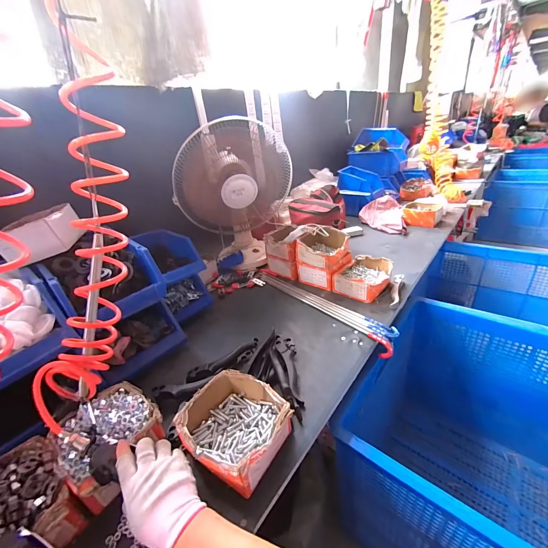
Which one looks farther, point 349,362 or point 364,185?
point 364,185

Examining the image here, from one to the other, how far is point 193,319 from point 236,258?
1.018 feet

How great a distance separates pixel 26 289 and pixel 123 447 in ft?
1.189

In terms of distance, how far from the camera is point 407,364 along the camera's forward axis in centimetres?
99.3

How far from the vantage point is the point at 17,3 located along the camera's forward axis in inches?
25.44

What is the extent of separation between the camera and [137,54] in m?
0.895

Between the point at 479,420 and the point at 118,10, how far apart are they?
69.98 inches

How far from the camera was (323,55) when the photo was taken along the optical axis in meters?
1.907

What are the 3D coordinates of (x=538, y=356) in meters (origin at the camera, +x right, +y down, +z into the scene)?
(0.722, 0.224, 0.743)

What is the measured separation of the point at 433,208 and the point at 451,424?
2.923 feet

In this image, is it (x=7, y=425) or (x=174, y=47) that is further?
(x=174, y=47)

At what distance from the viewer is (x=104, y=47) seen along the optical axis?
32.64 inches

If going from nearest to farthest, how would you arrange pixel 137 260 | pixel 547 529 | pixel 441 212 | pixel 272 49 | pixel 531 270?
pixel 137 260 < pixel 547 529 < pixel 531 270 < pixel 441 212 < pixel 272 49

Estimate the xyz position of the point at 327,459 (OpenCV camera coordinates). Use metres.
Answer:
(0.163, 0.563, 0.826)

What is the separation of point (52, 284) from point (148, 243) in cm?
34.9

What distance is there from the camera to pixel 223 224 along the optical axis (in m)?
1.124

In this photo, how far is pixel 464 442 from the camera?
950 millimetres

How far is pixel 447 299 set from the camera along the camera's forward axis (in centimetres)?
138.3

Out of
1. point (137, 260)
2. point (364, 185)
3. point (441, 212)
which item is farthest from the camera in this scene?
point (364, 185)

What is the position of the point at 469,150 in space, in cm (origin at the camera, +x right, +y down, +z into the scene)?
(152.5, -95.9, 212.1)

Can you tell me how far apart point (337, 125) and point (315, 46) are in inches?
25.07

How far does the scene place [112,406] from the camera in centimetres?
50.3

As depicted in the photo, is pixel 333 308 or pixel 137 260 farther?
pixel 333 308
